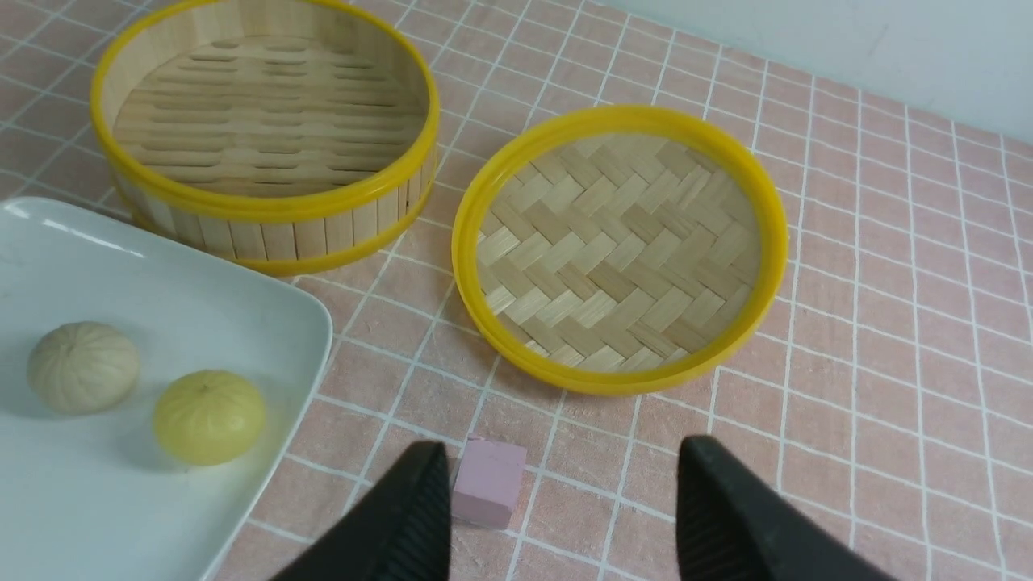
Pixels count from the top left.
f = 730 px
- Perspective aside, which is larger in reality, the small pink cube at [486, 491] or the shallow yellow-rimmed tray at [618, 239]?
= shallow yellow-rimmed tray
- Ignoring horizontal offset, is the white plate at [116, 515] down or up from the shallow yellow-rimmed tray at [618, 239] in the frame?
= down
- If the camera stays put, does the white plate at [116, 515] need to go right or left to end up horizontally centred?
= right
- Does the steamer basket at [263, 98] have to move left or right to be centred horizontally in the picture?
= right
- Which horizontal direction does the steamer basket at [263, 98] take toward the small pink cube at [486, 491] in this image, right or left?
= right
